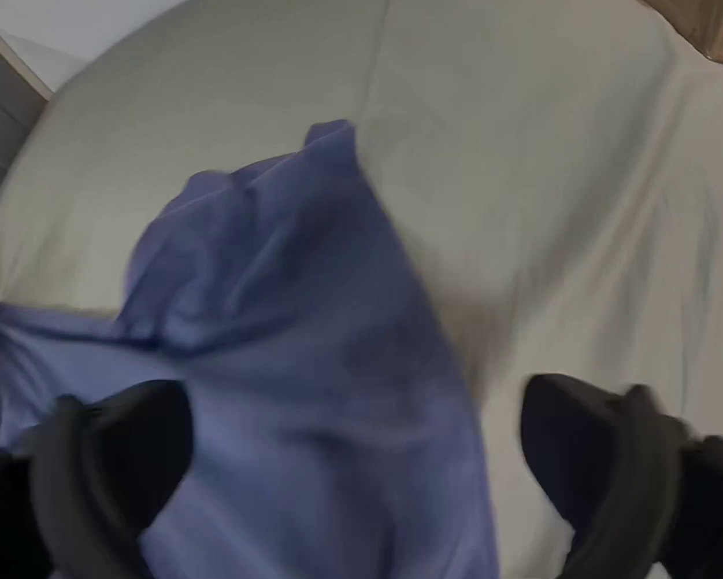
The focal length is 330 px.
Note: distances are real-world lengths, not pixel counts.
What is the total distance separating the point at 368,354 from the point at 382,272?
0.147ft

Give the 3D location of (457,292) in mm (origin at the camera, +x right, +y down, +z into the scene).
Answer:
(49, 2, 163)

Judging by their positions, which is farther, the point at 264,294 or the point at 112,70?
the point at 112,70

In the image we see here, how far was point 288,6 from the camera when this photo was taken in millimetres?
320

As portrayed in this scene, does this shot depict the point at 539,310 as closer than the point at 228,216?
Yes

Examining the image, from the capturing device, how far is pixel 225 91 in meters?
0.274

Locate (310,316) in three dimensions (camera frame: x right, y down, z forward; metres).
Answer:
(-0.029, 0.016, 0.189)

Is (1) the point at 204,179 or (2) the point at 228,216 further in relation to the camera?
(1) the point at 204,179

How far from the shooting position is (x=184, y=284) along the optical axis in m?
0.211

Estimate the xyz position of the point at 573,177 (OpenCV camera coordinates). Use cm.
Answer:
(12.9, -6.2, 16.4)

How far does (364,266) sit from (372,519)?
0.135 metres

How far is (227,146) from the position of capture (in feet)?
0.790

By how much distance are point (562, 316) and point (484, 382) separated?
5.1 cm

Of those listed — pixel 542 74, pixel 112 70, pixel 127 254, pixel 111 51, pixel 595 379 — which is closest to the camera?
pixel 595 379

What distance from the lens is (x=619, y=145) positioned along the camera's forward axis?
0.528 feet

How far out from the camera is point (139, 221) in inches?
9.45

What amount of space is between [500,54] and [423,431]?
278 mm

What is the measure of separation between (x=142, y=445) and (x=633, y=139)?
296mm

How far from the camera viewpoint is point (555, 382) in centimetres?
8.9

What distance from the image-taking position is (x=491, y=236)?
16.7 cm

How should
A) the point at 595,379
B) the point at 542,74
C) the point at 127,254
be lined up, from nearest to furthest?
the point at 595,379
the point at 542,74
the point at 127,254

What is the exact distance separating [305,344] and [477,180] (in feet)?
0.454

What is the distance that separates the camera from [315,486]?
0.482 ft
